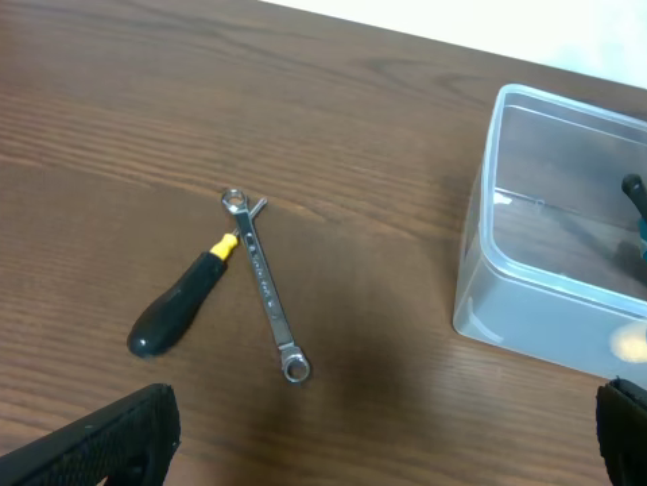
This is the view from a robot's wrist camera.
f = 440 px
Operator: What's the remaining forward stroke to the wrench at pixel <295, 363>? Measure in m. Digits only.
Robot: 0.142
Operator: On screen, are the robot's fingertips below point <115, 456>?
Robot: no
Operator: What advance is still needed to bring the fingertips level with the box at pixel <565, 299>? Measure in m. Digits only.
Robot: 0.125
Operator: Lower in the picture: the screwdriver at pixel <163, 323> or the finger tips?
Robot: the finger tips
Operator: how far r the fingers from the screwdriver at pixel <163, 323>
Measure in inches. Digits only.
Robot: 8.4
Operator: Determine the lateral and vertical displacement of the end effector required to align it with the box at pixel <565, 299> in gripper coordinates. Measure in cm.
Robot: right by 9.3 and down by 5.6
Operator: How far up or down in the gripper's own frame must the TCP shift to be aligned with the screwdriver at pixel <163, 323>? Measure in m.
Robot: down by 0.085
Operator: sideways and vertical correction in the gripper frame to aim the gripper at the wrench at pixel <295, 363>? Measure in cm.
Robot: left by 5.9 and down by 11.6
